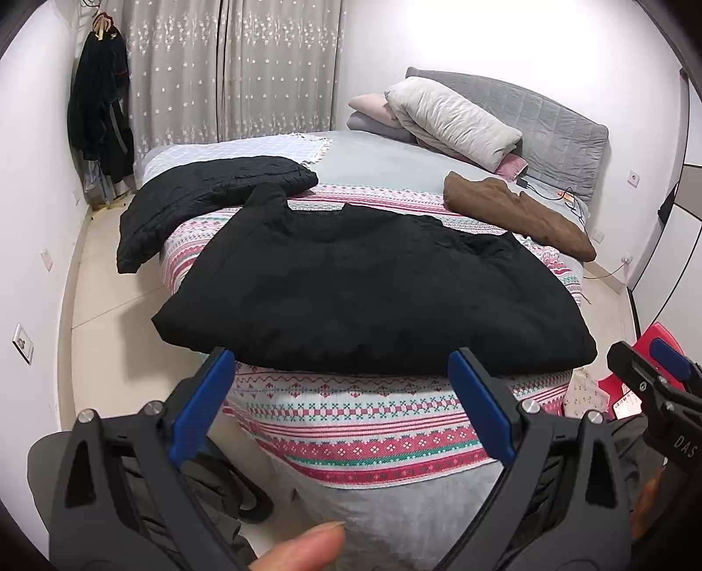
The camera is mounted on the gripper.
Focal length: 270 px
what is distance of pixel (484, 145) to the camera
Approx. 126cm.

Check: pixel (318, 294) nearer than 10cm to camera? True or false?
False.

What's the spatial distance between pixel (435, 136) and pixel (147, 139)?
Approx. 216cm.

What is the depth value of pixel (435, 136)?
Approx. 143cm.

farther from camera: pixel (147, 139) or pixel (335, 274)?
Pixel (147, 139).

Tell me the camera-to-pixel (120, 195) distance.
Approx. 159cm.

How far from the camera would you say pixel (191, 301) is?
Approx. 24cm.

